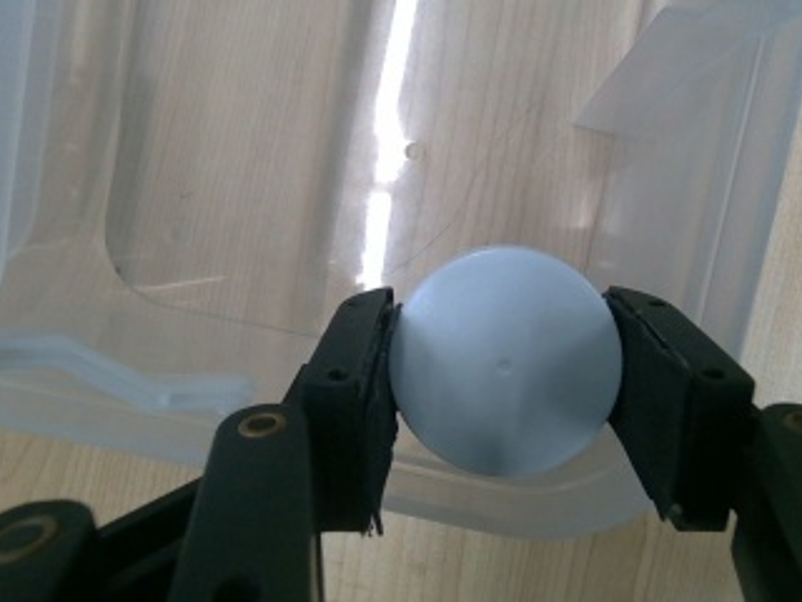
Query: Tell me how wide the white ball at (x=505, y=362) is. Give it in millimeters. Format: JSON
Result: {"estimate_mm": 37}
